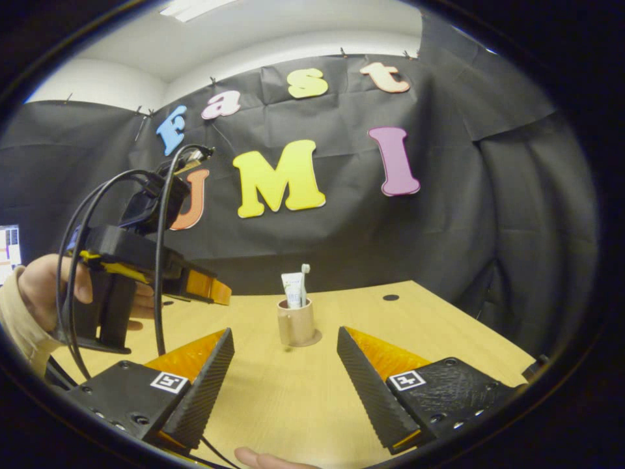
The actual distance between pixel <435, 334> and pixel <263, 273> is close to 657 mm.
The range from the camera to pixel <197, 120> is 875 mm.
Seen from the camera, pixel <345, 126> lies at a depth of 756 mm.
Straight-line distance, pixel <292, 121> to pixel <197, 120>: 575 mm.
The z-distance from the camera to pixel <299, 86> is 799 mm.
